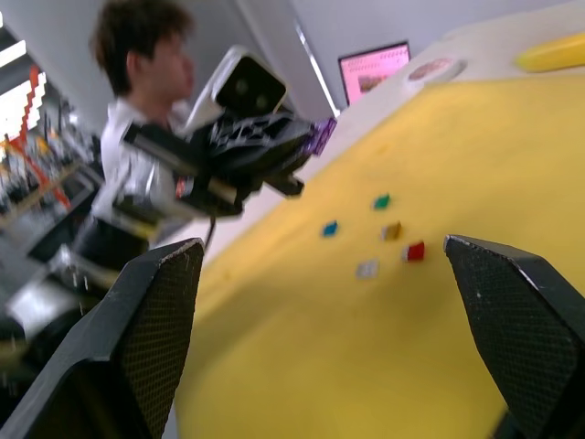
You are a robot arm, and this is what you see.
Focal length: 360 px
<question>Check which of the spot at (220,87) and the spot at (249,253) is farther from the camera.</question>
<answer>The spot at (249,253)</answer>
<question>How far does the spot at (141,296) lie from the point of view of this shot?</question>
<answer>6.5 cm</answer>
<question>How much farther from the camera is the spot at (366,326) than the spot at (164,312)?</question>
<answer>19.8 cm</answer>
<question>Kindly provide the distance between the spot at (432,229) and the spot at (249,253).</question>
<answer>22.4 cm</answer>
<question>What's the length of the vector from the spot at (220,87) to the spot at (141,296)?</question>
<answer>20.5 cm</answer>
<question>If I'm looking through this camera, how far away is the spot at (432,229)?</question>
<answer>32.1 cm</answer>
<question>Range to the spot at (143,325)?</question>
<answer>6.4 cm</answer>
<question>If you measured straight from the spot at (366,326) to the spot at (143,325) with a ruler, what would you get?</question>
<answer>23.1 cm</answer>
